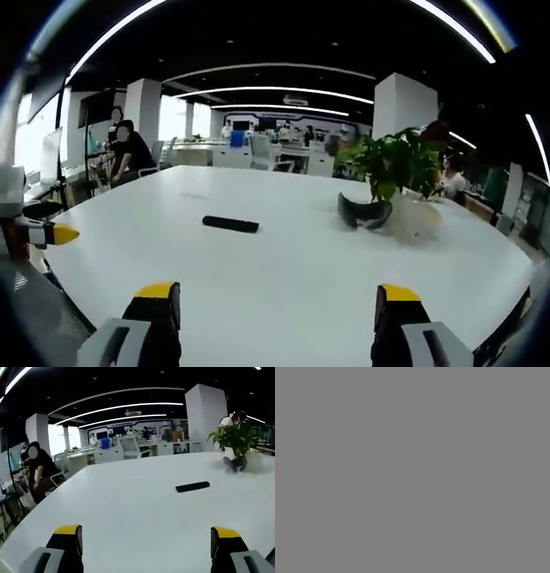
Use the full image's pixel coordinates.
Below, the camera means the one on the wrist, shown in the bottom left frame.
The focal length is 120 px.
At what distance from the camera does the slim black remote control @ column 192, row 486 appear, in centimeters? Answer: Looks like 43.3 centimeters.
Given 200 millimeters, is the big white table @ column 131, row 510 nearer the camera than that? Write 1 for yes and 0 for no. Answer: 0
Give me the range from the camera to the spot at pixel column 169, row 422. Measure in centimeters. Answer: Close to 453.2 centimeters.
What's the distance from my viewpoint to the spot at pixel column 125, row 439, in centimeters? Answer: I'd estimate 210.3 centimeters.
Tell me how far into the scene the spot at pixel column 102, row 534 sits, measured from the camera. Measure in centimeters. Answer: I'd estimate 25.7 centimeters.
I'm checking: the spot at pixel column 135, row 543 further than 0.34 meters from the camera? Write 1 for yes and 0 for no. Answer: 0
